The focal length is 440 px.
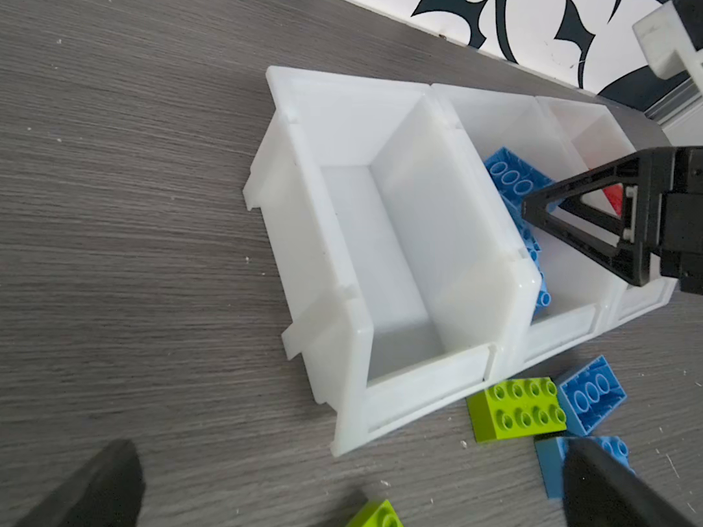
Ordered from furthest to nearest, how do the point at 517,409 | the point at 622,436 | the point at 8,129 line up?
the point at 622,436 → the point at 517,409 → the point at 8,129

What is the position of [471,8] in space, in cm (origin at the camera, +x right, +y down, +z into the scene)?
(15.1, -30.1, 52.3)

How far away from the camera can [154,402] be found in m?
0.210

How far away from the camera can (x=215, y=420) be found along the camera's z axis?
219 millimetres

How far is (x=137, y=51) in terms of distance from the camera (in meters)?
0.287

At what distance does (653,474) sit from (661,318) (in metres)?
0.166

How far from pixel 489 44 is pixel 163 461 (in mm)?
586

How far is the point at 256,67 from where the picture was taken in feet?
1.099

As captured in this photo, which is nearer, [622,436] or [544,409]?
[544,409]

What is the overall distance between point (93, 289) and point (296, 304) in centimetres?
10.4

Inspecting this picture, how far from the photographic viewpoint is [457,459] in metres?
0.273

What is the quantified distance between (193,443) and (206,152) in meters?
0.163

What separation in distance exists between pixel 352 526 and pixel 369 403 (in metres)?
0.057

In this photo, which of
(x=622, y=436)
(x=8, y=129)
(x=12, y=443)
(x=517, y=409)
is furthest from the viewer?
(x=622, y=436)

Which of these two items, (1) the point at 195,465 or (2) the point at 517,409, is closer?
(1) the point at 195,465

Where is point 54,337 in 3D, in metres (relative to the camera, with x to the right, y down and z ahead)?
(-0.136, 0.031, 0.201)

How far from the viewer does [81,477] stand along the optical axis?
0.264ft

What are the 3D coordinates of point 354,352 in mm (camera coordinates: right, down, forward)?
(1, 34, 189)

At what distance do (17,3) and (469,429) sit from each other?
38.2cm

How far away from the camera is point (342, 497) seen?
233mm

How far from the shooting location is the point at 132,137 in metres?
0.259

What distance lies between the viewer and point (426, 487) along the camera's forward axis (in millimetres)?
257

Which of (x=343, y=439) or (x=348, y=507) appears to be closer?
(x=343, y=439)
